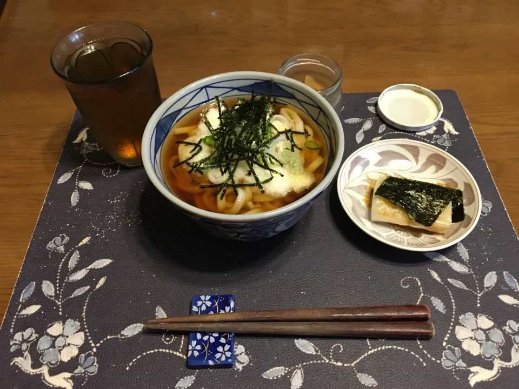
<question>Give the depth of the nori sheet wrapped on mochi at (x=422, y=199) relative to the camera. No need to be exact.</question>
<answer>42 cm</answer>
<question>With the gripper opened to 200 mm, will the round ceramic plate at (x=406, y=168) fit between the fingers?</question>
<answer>yes</answer>
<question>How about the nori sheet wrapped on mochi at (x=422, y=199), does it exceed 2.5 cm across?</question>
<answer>yes</answer>
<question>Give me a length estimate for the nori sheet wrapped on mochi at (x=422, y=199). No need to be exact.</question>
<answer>8 cm</answer>
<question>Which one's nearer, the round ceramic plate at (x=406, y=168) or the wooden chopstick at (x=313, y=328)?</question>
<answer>the wooden chopstick</answer>
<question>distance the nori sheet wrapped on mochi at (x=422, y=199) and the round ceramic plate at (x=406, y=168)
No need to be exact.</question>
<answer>6 cm</answer>
